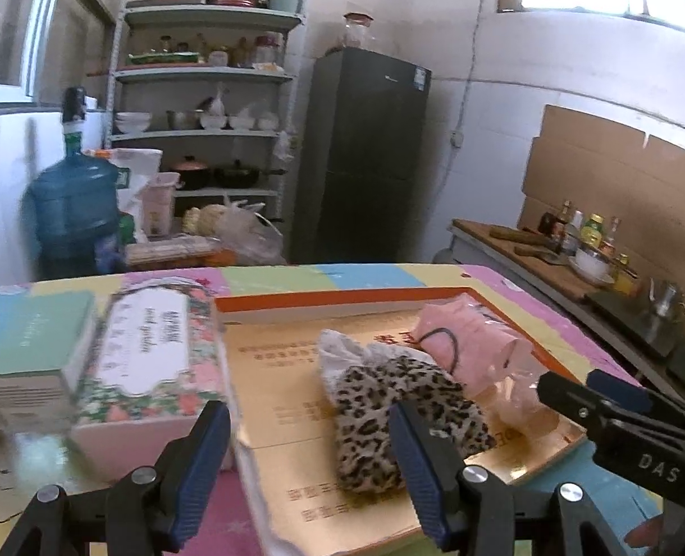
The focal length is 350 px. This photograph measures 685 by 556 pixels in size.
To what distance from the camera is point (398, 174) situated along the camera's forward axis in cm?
196.7

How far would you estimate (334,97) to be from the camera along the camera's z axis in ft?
5.46

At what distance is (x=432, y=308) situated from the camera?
0.32 metres

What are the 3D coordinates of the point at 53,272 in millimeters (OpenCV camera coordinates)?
(-792, -43, 704)

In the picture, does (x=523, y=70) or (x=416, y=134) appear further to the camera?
(x=416, y=134)

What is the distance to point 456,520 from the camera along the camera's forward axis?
60 mm

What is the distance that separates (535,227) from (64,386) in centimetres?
172.9

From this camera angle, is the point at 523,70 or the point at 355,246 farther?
the point at 355,246

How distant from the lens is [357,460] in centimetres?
16.9

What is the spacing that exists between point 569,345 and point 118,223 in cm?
105.9

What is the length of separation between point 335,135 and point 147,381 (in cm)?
179.0

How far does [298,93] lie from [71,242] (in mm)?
1736

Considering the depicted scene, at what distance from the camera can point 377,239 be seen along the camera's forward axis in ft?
6.99

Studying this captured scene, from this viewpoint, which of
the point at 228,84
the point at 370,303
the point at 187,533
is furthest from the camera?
the point at 228,84

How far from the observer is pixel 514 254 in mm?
987

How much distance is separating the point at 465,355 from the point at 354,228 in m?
1.79

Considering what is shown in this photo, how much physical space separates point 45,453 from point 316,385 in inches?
7.56

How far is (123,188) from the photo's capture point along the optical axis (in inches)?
39.91

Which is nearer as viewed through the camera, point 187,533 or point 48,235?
point 187,533

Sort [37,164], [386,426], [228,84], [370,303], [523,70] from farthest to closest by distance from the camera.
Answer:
[228,84] → [523,70] → [37,164] → [370,303] → [386,426]

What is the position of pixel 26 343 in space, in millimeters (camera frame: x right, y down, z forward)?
(-186, 32, 137)

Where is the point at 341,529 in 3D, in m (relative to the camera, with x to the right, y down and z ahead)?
(0.002, 0.132, 0.147)

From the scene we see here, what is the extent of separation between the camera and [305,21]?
1.49 m
